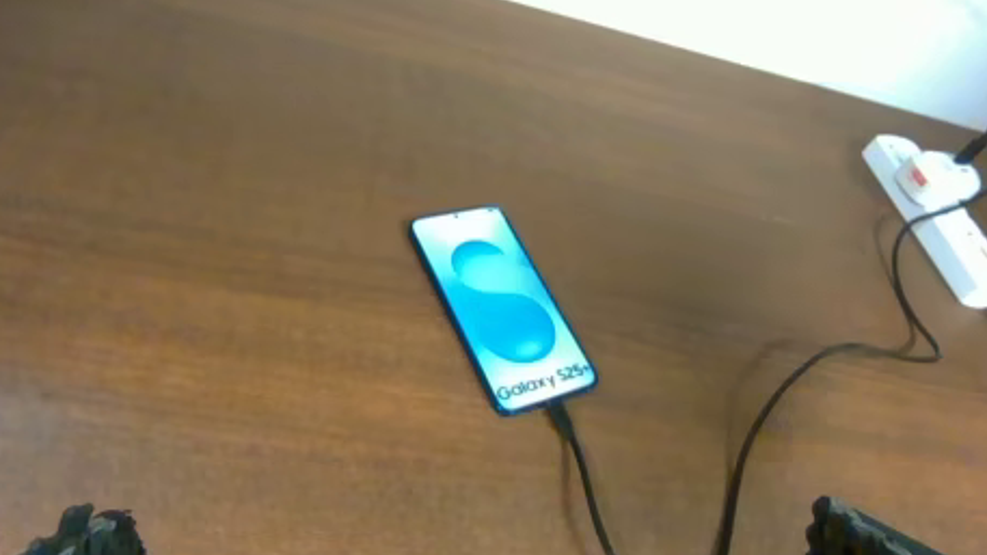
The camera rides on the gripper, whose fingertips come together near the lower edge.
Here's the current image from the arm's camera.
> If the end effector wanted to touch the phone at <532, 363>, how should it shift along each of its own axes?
Right by 3.1 centimeters, down by 16.3 centimeters, forward by 31.5 centimeters.
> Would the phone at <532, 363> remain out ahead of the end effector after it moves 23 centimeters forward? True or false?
True.
